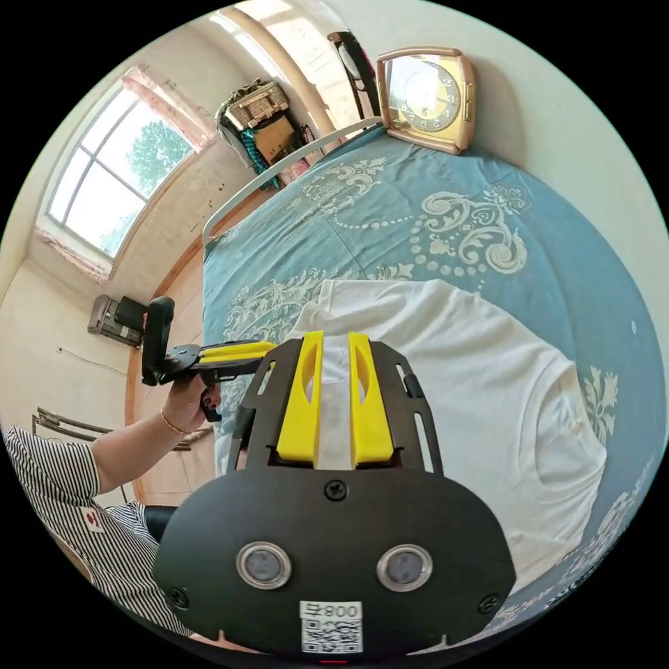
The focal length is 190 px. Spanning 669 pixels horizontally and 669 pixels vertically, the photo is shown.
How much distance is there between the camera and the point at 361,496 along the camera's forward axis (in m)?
0.04

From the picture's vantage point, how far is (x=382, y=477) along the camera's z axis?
4.7 cm

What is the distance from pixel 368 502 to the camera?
0.04m

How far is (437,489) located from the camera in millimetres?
42

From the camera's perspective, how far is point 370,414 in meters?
0.07

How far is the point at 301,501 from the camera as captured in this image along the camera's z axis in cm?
4.1

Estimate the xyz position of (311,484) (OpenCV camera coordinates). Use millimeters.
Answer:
(-7, 40, 45)

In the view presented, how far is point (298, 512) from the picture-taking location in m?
0.04

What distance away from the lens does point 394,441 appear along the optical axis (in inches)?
2.44

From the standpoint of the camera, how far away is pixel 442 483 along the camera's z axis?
0.143 ft
